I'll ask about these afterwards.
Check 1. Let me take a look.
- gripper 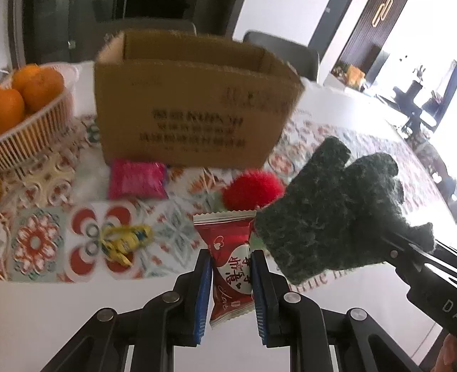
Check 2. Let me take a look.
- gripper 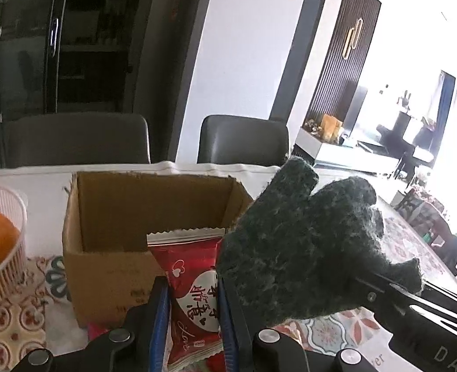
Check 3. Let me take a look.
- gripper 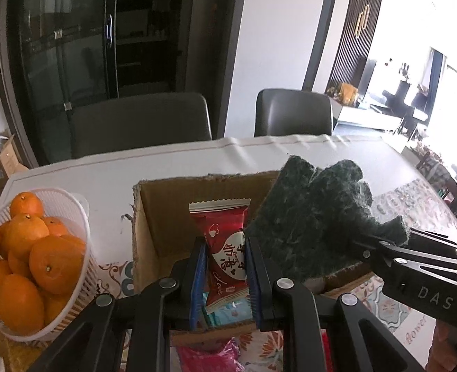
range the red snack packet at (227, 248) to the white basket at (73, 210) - 11.2 in
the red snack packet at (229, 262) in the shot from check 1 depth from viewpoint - 4.3 in
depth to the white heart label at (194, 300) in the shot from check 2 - 4.1 in
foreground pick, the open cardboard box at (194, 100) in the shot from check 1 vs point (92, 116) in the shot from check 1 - the open cardboard box at (194, 100) in the shot from check 1
